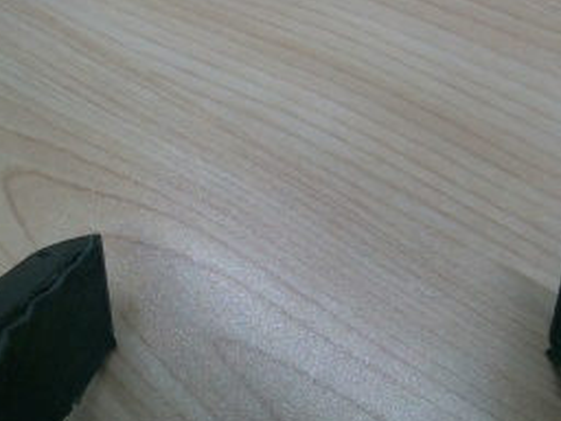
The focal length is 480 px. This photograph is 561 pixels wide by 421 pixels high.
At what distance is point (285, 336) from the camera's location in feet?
0.315

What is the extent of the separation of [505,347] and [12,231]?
109 mm

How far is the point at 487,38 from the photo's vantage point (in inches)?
5.36

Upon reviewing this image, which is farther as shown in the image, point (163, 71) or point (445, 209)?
point (163, 71)

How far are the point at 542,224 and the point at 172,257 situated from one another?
3.30 inches

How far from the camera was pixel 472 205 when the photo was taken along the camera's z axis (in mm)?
110

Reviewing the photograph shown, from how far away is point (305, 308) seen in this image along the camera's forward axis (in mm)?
99

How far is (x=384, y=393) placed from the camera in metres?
0.090

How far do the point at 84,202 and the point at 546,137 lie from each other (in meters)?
0.114

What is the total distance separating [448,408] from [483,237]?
3.8 centimetres

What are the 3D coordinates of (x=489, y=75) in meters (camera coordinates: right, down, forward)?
(0.057, -0.037, 0.129)

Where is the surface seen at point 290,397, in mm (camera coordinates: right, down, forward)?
(2, 36, 90)

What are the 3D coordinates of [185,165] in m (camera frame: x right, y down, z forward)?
(-0.023, -0.011, 0.117)

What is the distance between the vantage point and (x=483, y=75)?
12.9 cm

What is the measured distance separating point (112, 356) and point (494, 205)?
3.53 inches

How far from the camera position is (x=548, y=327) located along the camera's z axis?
9.5cm

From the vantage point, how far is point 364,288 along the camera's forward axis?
100 mm

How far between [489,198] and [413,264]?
0.085ft

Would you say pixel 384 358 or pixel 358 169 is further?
pixel 358 169

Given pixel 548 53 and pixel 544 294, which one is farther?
pixel 548 53

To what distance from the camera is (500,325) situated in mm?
96
